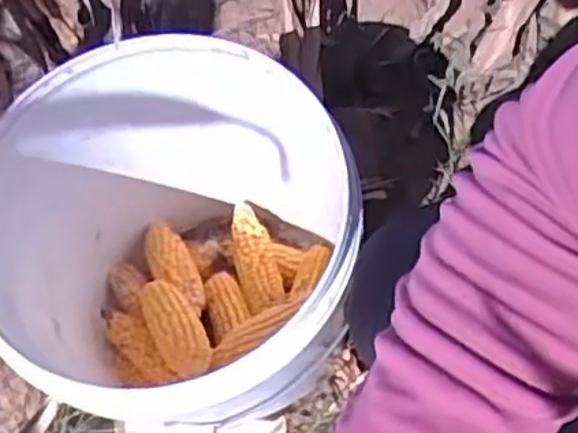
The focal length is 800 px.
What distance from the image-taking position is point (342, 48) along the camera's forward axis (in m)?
1.296

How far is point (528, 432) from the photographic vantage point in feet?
1.089

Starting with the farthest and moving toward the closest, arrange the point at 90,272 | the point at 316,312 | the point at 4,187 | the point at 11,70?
the point at 11,70 → the point at 90,272 → the point at 4,187 → the point at 316,312

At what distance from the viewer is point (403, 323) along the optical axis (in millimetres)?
349

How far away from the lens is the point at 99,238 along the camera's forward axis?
878 millimetres

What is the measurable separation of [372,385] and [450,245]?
0.073 metres

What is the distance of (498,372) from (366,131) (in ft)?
2.676

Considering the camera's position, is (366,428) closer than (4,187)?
Yes

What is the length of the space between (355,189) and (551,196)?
29.8cm

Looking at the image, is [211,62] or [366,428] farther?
[211,62]

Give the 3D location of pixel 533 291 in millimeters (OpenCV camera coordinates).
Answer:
(106, 33, 337)

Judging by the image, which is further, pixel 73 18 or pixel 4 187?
pixel 73 18

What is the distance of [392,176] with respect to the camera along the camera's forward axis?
3.469ft

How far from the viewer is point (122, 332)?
859 millimetres

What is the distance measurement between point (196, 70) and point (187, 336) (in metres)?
0.257

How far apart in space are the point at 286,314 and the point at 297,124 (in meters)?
0.200

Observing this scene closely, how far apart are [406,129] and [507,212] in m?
0.792

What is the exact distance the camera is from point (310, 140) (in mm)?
717

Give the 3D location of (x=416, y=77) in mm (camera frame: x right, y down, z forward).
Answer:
(193, -212, 1197)

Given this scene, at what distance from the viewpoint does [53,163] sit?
0.749m

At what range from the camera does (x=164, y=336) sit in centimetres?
79.1

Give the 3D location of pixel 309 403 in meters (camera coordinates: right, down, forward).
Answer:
(0.024, 0.209, 0.902)

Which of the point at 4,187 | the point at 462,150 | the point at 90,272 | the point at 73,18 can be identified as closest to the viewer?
the point at 4,187
